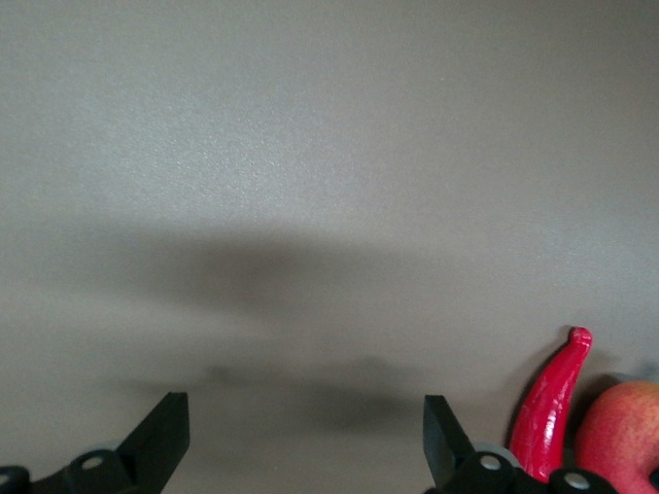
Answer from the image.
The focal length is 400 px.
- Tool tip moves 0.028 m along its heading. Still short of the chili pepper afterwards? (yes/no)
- yes
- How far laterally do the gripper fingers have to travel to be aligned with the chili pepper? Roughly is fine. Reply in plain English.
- Should be 0.12 m right.
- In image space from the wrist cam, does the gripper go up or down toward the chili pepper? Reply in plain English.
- Go down.
